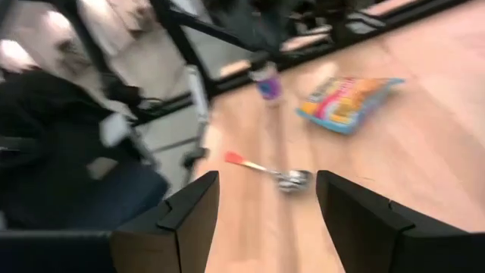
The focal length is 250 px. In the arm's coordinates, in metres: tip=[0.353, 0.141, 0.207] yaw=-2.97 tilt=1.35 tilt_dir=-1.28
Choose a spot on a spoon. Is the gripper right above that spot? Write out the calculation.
Spoon: at (293, 182)
Going straight down, the gripper lands: below the image
Error right in the image ≈ -0.024 m
Error up in the image ≈ 0.162 m
Image right, in the arm's axes = (cos(yaw), sin(yaw)) = (cos(-2.97), sin(-2.97)) = (-0.985, -0.171)
Image up, in the arm's axes = (-sin(yaw), cos(yaw)) = (0.171, -0.985)
Move = error right · image right + error up · image up = -0.024 · (-0.985, -0.171) + 0.162 · (0.171, -0.985) = (0.051, -0.155) m
Goal = tip + move = (0.353, 0.141) + (0.051, -0.155) = (0.404, -0.014) m
Distance to move = √(0.051² + (-0.155)²) = 0.163 m
Lined up (within 0.02 m)? 0.163 ≥ 0.02, so no
